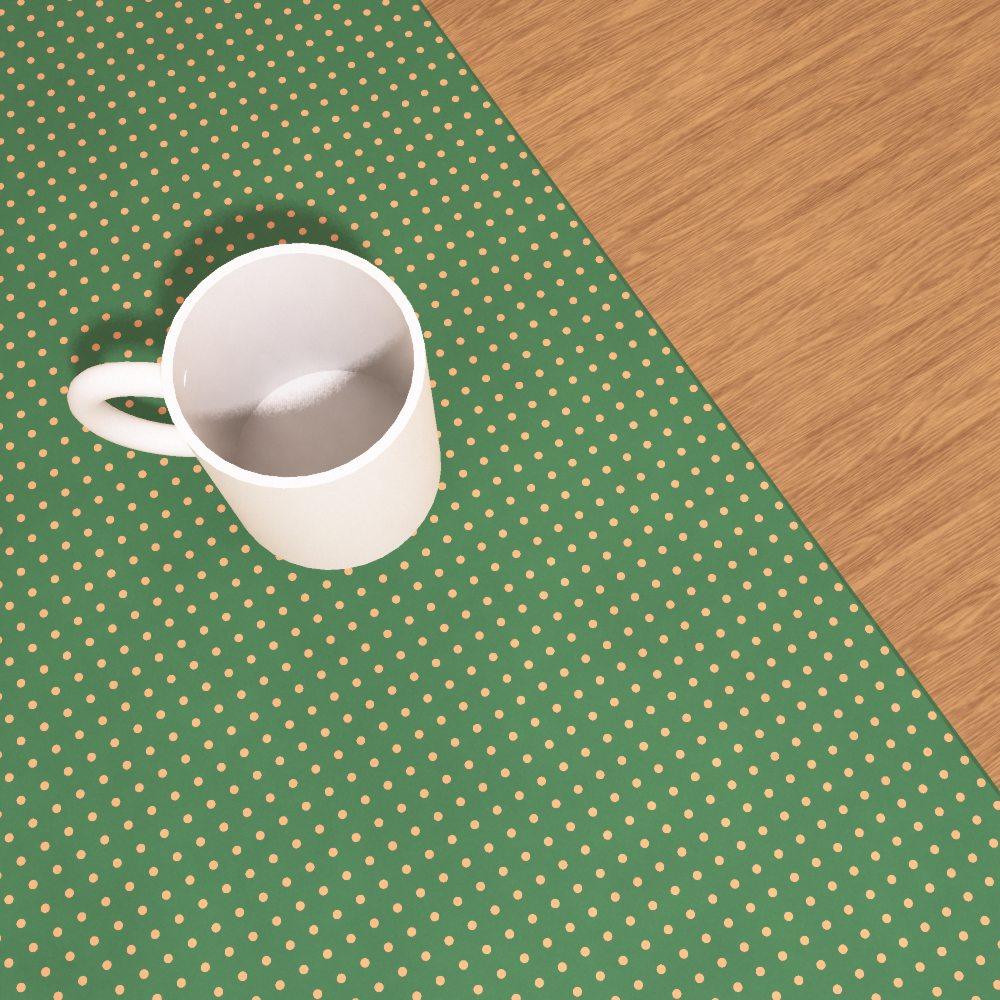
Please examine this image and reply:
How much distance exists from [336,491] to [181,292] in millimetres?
143

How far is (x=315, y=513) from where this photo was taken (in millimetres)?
376

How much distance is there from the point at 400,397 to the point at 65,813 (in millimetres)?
170

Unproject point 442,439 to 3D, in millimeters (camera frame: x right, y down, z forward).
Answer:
(-19, -20, 451)

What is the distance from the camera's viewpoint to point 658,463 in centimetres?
44.8

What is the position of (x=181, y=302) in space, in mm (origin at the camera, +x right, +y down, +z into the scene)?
(-111, -69, 467)

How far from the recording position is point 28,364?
1.509 ft

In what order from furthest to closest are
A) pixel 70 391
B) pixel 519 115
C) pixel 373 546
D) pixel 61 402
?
pixel 519 115 → pixel 61 402 → pixel 373 546 → pixel 70 391

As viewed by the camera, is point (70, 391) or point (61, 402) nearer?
point (70, 391)

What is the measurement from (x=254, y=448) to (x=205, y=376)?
0.175 ft

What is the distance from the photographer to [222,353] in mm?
402

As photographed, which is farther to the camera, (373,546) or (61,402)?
(61,402)

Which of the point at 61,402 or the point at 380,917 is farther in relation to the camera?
the point at 61,402

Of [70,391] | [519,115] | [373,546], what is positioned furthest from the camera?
[519,115]

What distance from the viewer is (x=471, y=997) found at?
40.0 centimetres

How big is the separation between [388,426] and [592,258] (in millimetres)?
95

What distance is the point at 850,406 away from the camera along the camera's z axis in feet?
4.24

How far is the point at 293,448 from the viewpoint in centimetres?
44.6

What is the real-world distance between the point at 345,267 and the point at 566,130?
3.477 ft

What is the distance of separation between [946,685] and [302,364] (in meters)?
0.93

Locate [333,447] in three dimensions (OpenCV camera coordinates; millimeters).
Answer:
(-55, -17, 446)

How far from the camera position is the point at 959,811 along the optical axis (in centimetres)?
41.5

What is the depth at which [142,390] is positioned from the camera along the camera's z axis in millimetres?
375
